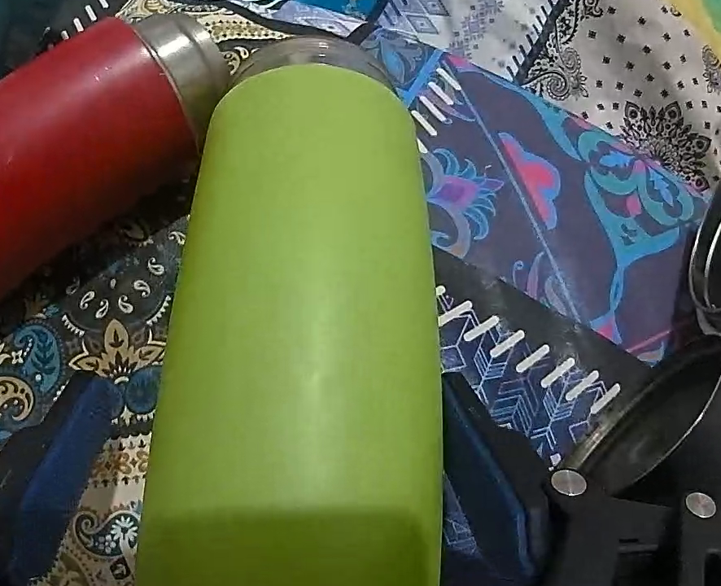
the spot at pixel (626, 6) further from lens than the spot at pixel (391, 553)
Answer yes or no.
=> Yes
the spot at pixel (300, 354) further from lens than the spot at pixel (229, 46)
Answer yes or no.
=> No
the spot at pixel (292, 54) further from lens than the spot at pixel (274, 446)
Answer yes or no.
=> Yes
